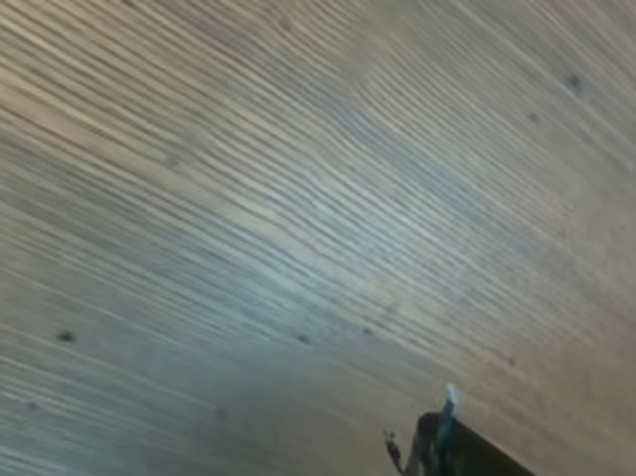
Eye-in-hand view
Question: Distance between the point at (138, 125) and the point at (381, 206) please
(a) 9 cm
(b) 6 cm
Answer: (a) 9 cm

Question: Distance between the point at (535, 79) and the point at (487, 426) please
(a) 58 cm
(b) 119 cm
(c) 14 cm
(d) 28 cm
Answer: (c) 14 cm

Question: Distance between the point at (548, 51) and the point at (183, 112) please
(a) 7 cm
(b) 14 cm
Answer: (b) 14 cm

